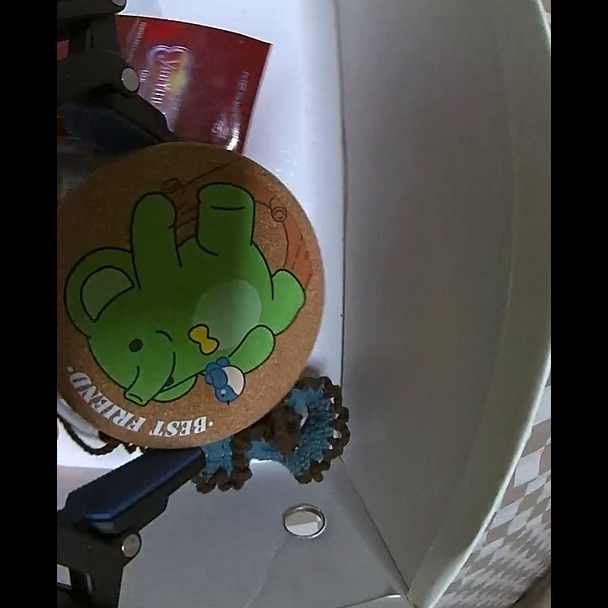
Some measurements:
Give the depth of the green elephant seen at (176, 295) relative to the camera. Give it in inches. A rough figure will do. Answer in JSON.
{"result_in": 3}
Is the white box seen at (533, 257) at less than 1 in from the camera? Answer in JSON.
{"result": false}
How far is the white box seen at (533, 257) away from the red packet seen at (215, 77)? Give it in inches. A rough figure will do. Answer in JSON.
{"result_in": 5}
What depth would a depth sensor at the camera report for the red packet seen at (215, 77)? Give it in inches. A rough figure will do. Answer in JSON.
{"result_in": 4}
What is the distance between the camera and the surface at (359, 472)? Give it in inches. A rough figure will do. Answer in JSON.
{"result_in": 6}
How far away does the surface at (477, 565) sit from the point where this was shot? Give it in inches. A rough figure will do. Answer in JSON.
{"result_in": 12}
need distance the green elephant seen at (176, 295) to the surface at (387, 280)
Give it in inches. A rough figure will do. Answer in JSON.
{"result_in": 3}
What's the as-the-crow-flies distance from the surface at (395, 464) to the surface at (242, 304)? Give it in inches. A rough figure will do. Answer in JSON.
{"result_in": 3}
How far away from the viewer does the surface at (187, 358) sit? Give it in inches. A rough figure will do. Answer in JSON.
{"result_in": 4}
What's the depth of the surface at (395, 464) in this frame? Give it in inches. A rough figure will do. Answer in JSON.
{"result_in": 5}
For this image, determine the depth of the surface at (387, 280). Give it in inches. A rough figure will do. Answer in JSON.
{"result_in": 5}
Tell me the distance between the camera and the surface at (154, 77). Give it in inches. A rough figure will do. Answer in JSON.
{"result_in": 4}
